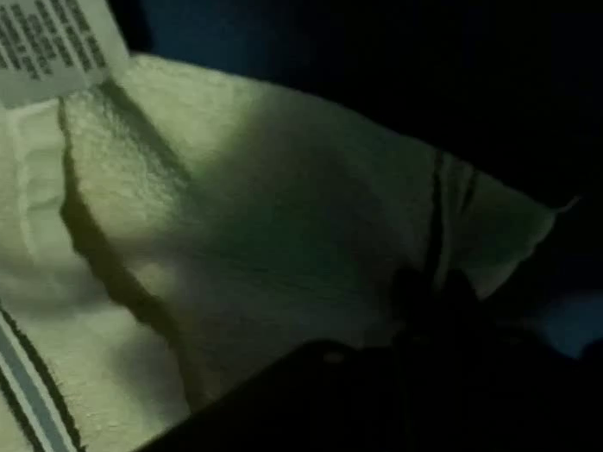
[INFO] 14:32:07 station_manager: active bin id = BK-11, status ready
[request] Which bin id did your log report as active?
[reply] BK-11
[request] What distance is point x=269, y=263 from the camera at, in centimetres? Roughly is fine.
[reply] 17 centimetres
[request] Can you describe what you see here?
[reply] In dim light, a pale, fuzzy cloth with dark stripes and a printed tag lies draped across the view, with dark shapes in front of it and dark blue areas behind.
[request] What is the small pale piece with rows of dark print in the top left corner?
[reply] It looks like a fabric label or care tag.
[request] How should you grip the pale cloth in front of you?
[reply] Pinch an edge or corner gently.
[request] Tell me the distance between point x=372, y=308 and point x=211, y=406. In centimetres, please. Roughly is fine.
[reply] 7 centimetres
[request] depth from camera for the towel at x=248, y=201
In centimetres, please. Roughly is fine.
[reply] 17 centimetres
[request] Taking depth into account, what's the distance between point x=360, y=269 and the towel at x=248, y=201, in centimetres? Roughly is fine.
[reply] 4 centimetres
